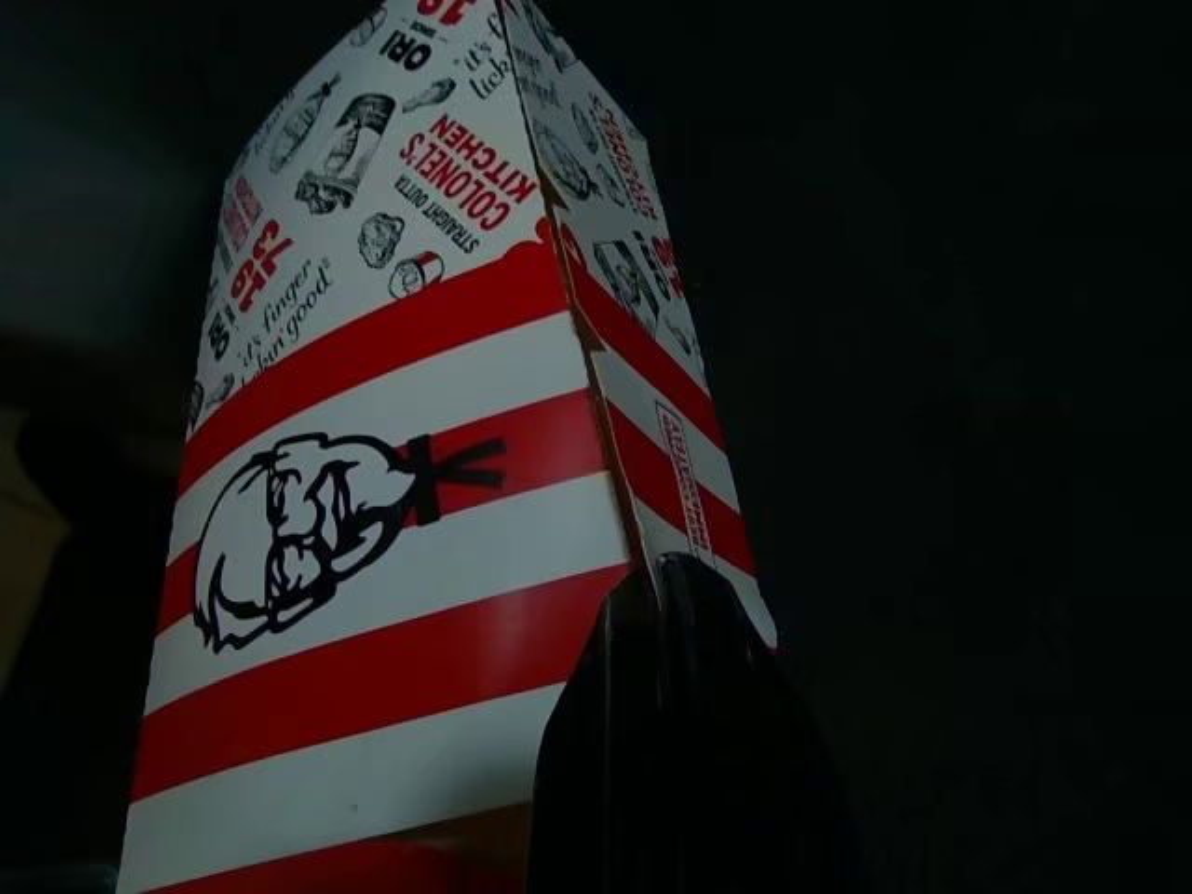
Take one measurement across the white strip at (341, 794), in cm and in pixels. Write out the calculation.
Real size ~ 1.5 cm
Edges: (329, 743), (352, 841)
Size in the image = sqrt((352 - 329)**2 + (841 - 743)**2) = 101 px
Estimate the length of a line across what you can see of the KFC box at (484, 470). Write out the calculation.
Real size ~ 13.3 cm
Edges: (189, 425), (737, 509)
Size in the image = sqrt((737 - 189)**2 + (509 - 425)**2) = 554 px
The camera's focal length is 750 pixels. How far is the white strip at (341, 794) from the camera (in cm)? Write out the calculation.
Distance from the camera = focal length * real size / size in the image = 750 * 1.5 / 101 = 11.1 cm
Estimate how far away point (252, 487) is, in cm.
15.5
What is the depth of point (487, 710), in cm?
11.3
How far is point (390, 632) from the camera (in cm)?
12.5
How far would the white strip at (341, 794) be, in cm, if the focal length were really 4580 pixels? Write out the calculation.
Distance from the camera = focal length * real size / size in the image = 4580 * 1.5 / 101 = 68.0 cm
